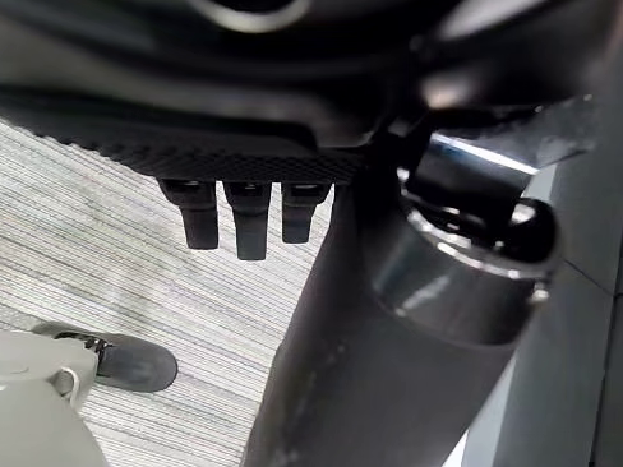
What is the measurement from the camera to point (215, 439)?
547 mm

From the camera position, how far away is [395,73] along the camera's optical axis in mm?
51

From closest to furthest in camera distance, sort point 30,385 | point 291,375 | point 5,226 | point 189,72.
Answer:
point 189,72 < point 291,375 < point 30,385 < point 5,226

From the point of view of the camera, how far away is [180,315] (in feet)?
1.802

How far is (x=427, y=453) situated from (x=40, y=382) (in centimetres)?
24.5

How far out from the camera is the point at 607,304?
743 mm

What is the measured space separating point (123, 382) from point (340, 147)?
1.670 ft

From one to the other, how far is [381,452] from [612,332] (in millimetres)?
847

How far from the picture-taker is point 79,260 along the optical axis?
19.81 inches

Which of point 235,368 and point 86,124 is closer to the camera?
point 86,124

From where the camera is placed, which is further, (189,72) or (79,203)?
(79,203)

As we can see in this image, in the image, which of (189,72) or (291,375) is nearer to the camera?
(189,72)

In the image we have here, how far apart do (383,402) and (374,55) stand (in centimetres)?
5.4

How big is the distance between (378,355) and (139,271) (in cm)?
53.5

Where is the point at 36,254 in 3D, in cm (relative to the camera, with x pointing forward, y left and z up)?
(48.2, 35.3, -2.7)

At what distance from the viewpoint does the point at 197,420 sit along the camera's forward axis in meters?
0.542

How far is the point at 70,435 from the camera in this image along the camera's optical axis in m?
0.151

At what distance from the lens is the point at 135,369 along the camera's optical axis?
18.38 inches

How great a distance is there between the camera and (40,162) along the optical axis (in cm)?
49.8

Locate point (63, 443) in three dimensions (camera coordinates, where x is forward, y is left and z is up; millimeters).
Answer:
(142, 96, -81)

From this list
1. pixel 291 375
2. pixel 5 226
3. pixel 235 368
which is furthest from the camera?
pixel 235 368

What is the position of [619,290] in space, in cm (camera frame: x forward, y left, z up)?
(74.2, -57.2, -10.7)

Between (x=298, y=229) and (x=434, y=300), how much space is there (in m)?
0.154
